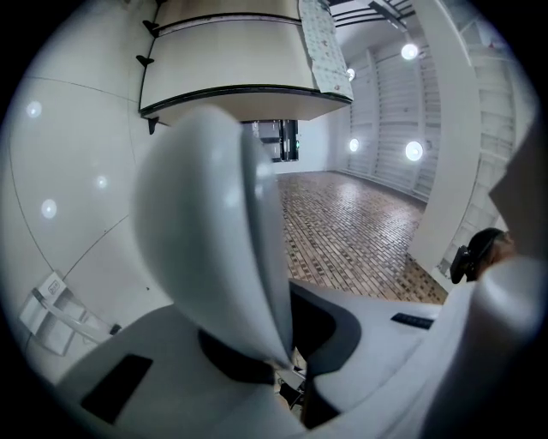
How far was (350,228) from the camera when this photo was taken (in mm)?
1679

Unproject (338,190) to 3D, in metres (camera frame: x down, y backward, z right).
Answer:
(-0.685, -3.188, 1.683)

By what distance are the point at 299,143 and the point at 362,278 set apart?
5655 mm

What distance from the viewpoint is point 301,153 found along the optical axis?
17.771 ft

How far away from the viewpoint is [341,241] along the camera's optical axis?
146.2cm

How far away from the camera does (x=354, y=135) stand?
4941mm

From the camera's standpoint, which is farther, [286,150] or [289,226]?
[286,150]

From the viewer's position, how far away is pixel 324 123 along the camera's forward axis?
192.33 inches

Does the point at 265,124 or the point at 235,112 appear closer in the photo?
the point at 235,112

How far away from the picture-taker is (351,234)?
5.120 feet

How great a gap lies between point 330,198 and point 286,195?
39.33 inches

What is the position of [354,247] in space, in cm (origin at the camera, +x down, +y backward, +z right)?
(35.8, -134.4, 92.8)

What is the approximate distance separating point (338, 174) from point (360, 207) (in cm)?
364.1

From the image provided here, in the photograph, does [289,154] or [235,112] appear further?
[289,154]

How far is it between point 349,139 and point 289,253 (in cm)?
681.3

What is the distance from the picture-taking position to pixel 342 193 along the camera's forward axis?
2.996 metres

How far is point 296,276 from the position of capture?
1.093 meters
